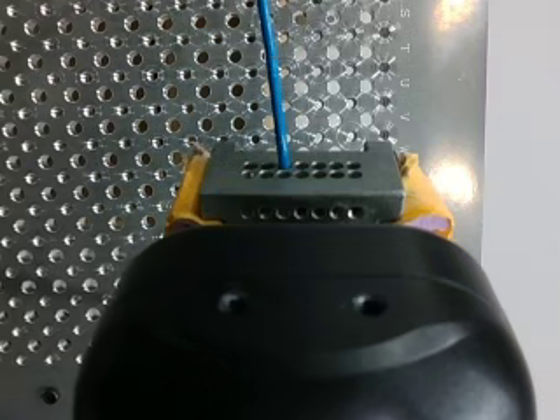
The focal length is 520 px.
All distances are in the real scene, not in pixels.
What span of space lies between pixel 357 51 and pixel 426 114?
0.057m

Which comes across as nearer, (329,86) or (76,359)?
(329,86)

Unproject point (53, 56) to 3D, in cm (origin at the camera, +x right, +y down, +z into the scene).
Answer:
(-13.6, -9.2, 31.9)

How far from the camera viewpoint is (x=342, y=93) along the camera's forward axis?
32.1 cm

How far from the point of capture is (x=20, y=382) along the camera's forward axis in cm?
35.0

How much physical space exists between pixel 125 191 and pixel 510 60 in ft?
0.827

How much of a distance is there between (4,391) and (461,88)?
354 millimetres

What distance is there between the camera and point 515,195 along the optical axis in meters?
0.341

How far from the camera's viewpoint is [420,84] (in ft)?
1.050

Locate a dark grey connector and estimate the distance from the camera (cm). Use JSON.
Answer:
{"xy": [300, 186], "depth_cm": 11.2}

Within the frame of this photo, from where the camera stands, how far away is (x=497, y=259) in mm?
350

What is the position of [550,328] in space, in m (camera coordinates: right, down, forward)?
(0.186, 0.081, 0.359)

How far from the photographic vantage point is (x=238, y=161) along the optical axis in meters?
0.121

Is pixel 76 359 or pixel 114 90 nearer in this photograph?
pixel 114 90

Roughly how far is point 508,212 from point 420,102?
0.095 m

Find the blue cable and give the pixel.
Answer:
(273, 79)

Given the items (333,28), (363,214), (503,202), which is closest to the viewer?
(363,214)

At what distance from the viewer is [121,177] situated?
1.081 ft

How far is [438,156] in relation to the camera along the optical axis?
326 millimetres
